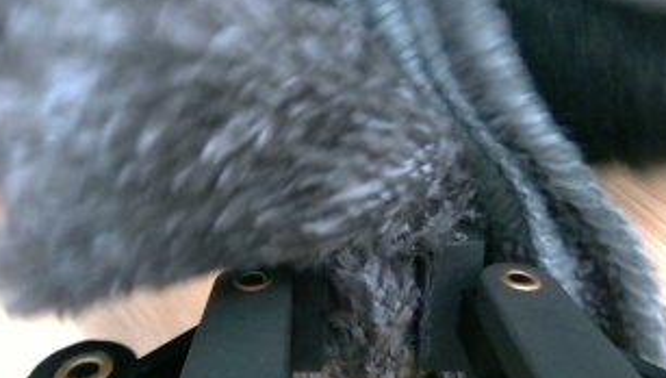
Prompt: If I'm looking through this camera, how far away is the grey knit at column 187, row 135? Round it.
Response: 7 cm

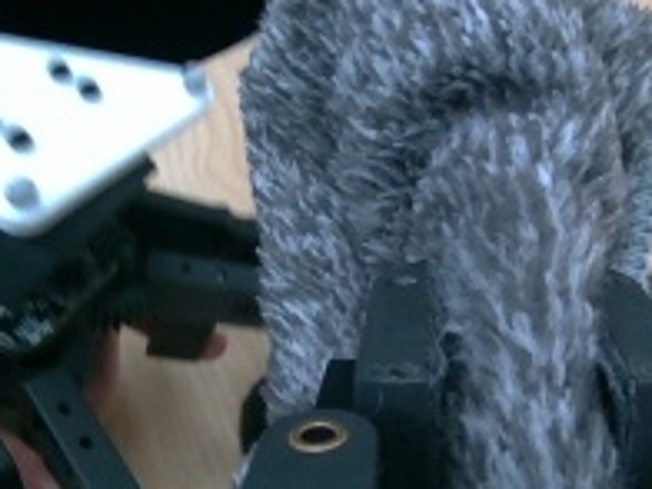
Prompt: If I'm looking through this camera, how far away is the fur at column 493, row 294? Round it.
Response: 8 cm

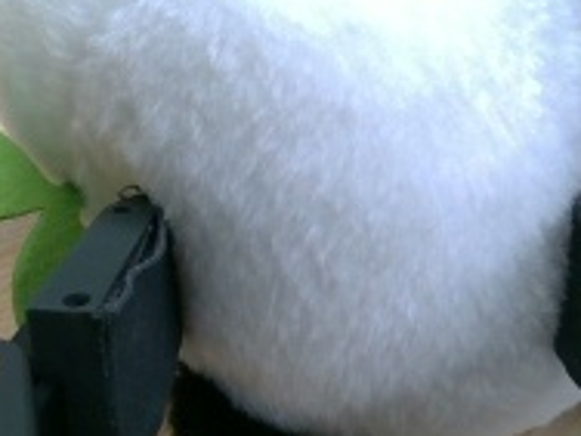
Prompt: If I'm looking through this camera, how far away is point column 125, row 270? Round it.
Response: 8 cm

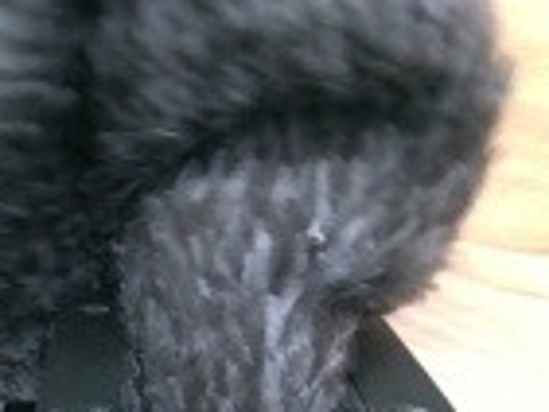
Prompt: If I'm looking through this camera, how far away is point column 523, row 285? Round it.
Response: 17 cm

